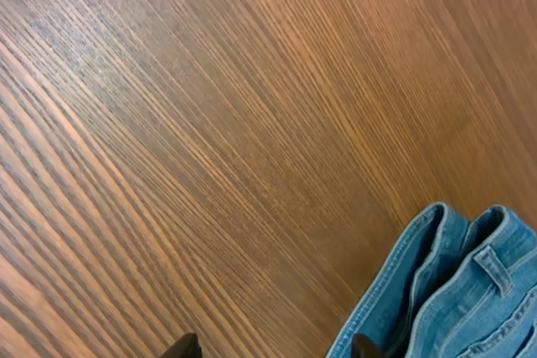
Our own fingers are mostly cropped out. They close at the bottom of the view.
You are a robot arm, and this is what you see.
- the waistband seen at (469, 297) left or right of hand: right
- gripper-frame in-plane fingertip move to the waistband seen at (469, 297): right 13.3 centimetres, down 9.7 centimetres
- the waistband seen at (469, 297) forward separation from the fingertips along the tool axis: 14.5 centimetres
